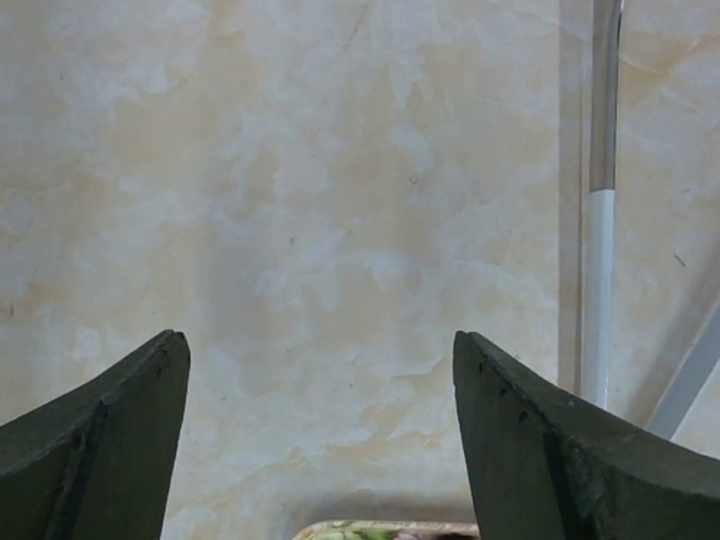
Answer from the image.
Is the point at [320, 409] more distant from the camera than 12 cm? yes
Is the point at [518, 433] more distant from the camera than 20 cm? no
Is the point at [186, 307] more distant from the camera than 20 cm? yes
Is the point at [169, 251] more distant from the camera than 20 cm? yes
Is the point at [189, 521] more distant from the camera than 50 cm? no
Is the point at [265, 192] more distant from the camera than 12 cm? yes
